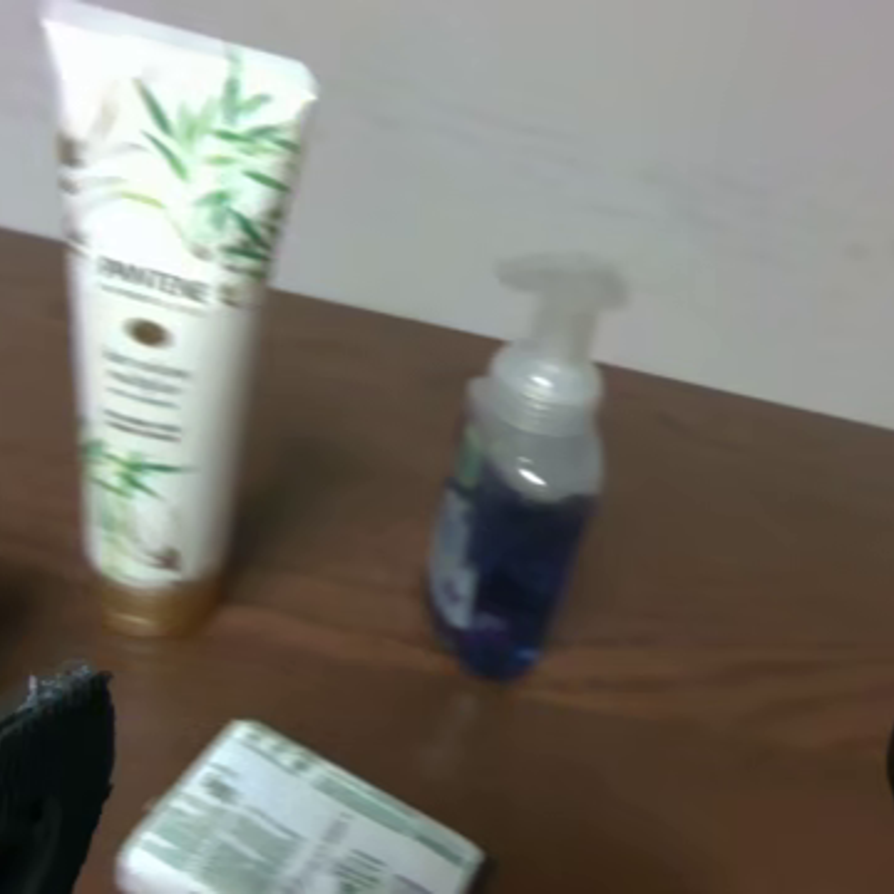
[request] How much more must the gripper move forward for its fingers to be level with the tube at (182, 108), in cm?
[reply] 17.3 cm.
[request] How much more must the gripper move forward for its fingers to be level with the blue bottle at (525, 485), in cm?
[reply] 18.3 cm.
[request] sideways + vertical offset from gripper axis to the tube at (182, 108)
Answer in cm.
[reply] 8.9 cm to the left / 6.3 cm up.
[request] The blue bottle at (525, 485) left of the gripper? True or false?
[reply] False.
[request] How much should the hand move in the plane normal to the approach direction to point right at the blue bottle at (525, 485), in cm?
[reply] 1.1 cm to the right / 6.1 cm down.
